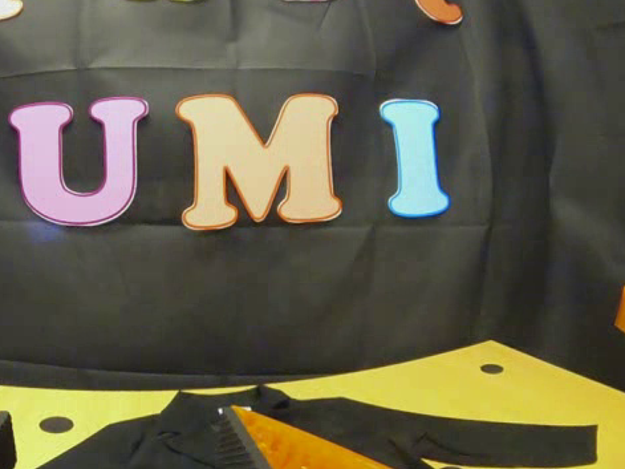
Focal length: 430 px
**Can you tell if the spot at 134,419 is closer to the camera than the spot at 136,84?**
Yes

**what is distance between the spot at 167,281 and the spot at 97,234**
About 6.9 inches, straight-line.

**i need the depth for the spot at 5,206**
I'd estimate 26.4 inches.

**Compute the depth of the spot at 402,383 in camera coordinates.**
It's about 29.1 inches away.

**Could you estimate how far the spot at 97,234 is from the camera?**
Roughly 28.6 inches.

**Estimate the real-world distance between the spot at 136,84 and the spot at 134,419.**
About 27.8 inches, straight-line.

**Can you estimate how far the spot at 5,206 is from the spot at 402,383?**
34.6 inches

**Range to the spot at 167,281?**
Its depth is about 30.5 inches.

